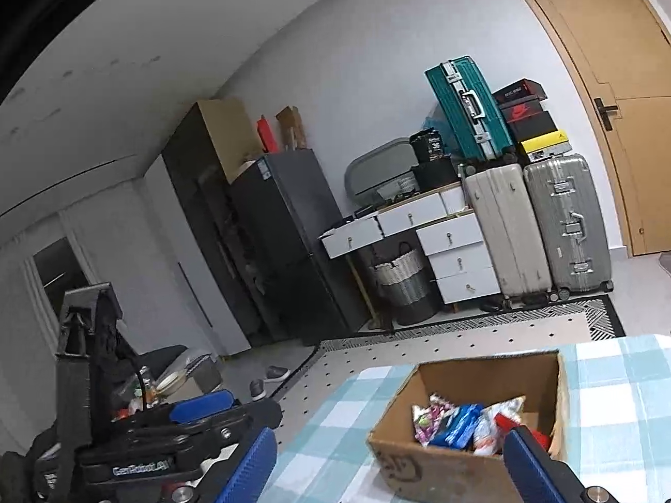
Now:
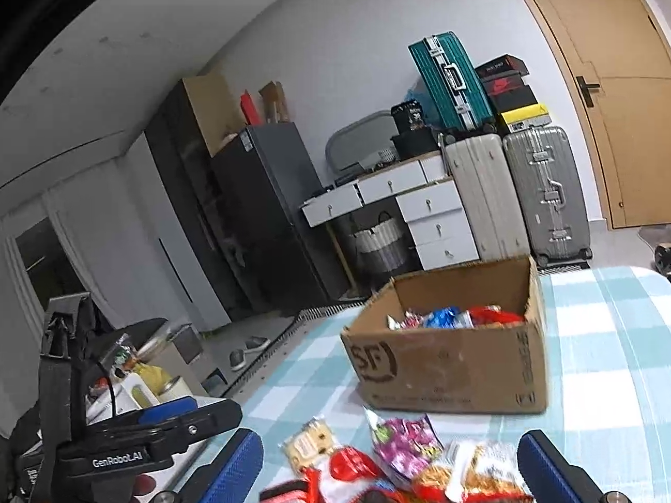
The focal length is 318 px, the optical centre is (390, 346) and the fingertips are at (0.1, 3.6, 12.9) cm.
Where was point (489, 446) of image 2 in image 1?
out of view
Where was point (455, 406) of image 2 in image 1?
out of view
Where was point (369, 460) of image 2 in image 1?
out of view
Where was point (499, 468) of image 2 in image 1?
out of view
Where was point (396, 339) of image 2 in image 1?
[422, 455]
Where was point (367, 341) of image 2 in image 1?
[393, 451]
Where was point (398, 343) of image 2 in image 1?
[424, 457]
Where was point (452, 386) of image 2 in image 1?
[473, 494]
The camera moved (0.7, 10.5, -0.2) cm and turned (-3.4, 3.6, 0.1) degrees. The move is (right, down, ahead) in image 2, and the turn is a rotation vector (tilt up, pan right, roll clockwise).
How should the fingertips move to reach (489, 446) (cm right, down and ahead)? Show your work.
Same point in image 1: out of view, so can't triangulate
Estimated depth ~ 21.9 cm
Right of the camera ~ 7.4 cm
Down from the camera ~ 7.4 cm
From the fingertips = (right, down, depth) - fingertips = (7.4, 7.4, 21.9) - (0.1, 3.6, 12.9) = (7.3, 3.8, 9.0) cm
Between the fingers? no
